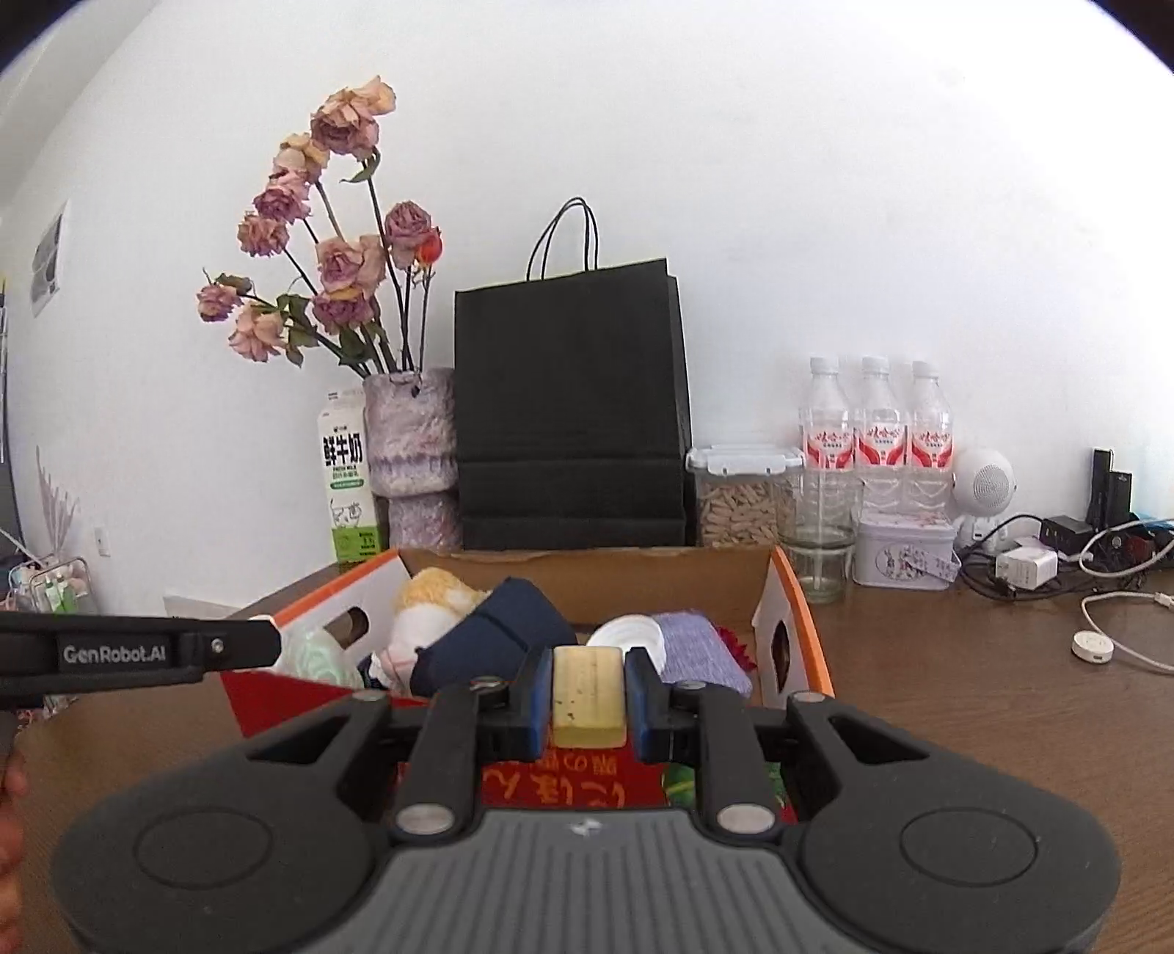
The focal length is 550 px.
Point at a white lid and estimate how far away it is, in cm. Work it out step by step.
Position in the image: (723, 459)
Edge pixels: (686, 460), (803, 460)
Size in pixels = 803 - 686 = 117 px
Real size: about 11.8 cm
Depth = focal length * real size / size in pixels = 550 * 11.8 / 117 = 55.5 cm
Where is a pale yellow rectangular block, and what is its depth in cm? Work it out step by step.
Position in the image: (588, 717)
Edge pixels: (589, 646), (589, 748)
Size in pixels = 748 - 646 = 102 px
Real size: about 2.3 cm
Depth = focal length * real size / size in pixels = 550 * 2.3 / 102 = 12.4 cm
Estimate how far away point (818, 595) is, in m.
0.47
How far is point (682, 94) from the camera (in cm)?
52.0
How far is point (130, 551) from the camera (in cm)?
106.8
